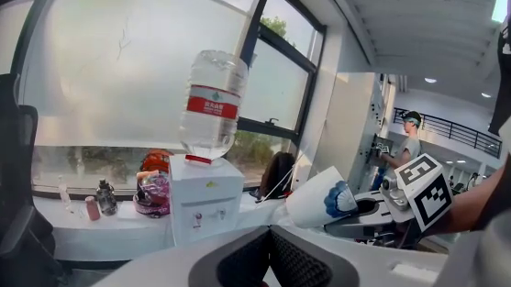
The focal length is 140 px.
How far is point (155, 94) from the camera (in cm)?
73.2
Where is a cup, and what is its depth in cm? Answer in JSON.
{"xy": [325, 198], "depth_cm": 17.9}
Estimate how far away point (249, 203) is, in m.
1.23
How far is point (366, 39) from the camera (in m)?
1.54
